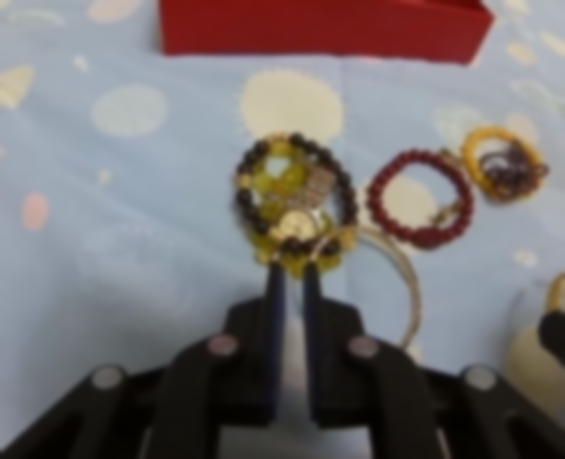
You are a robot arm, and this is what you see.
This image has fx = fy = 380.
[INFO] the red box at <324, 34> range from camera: 8.8 inches
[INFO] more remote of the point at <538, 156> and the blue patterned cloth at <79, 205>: the point at <538, 156>
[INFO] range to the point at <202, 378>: 2.9 inches
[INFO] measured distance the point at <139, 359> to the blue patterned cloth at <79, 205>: 3.2 inches
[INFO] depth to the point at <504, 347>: 6.2 inches
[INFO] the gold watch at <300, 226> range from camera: 6.6 inches
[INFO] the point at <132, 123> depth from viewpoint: 7.7 inches
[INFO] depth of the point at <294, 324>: 6.1 inches
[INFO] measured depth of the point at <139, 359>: 5.5 inches
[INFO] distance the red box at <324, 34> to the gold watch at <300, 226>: 5.5 inches
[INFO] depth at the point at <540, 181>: 8.1 inches
